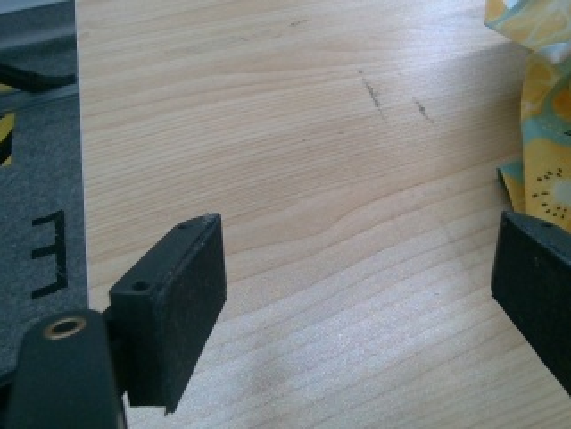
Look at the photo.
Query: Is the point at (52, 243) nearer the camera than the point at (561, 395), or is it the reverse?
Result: the point at (561, 395)
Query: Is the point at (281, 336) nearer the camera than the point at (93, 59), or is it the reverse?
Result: the point at (281, 336)
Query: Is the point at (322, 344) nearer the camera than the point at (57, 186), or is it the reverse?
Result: the point at (322, 344)
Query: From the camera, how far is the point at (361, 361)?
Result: around 137 mm
